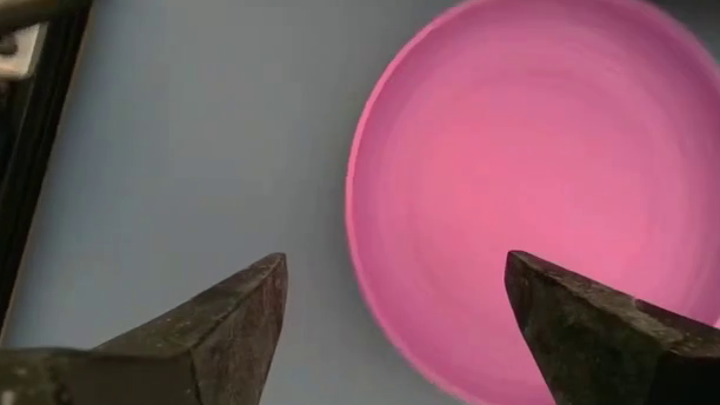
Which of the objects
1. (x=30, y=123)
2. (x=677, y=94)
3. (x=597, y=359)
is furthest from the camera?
(x=677, y=94)

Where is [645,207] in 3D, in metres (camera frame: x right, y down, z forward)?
(0.145, 0.003, 0.191)

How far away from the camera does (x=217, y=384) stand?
0.231 ft

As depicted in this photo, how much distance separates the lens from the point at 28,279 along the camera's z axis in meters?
0.162

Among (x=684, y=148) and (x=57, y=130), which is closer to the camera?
(x=57, y=130)

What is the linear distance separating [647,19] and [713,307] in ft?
0.451

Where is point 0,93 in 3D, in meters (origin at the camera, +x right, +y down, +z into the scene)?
(-0.138, -0.042, 0.145)

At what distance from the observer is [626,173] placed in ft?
0.623

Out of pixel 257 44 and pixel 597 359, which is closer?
pixel 597 359

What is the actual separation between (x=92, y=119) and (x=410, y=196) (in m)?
0.142

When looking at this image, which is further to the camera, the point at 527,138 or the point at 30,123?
the point at 527,138

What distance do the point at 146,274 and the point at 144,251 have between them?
1.1 centimetres

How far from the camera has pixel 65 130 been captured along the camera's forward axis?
163 mm

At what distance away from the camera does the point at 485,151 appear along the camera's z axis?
0.181 m

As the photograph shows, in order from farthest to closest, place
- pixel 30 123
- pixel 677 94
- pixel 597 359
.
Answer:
1. pixel 677 94
2. pixel 30 123
3. pixel 597 359

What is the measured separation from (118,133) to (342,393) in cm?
15.6

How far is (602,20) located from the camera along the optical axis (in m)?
0.176

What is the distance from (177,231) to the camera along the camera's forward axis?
0.170m

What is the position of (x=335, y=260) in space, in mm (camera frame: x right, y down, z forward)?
(-11, 27, 178)

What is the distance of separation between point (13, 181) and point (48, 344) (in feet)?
0.234

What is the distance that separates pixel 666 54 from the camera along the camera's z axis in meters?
0.179

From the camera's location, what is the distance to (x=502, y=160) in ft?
0.600

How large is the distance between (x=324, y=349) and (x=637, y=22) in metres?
0.211
